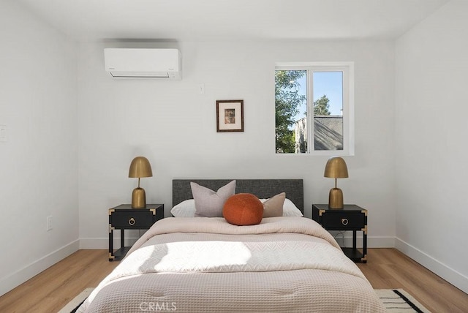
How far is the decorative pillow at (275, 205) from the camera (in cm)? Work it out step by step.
Edges: (276, 194), (276, 217)
Real span: about 20.0 cm
Apparent span = 217 - 194 = 23 px
Focal length: about 340 px
Distance from the camera = focal length * real span / apparent span = 340 * 20.0 / 23 = 295.7 cm
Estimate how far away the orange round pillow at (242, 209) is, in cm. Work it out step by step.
Edges: (222, 209), (263, 209)
Real span: about 32.2 cm
Apparent span = 263 - 222 = 41 px
Distance from the camera = focal length * real span / apparent span = 340 * 32.2 / 41 = 267.0 cm
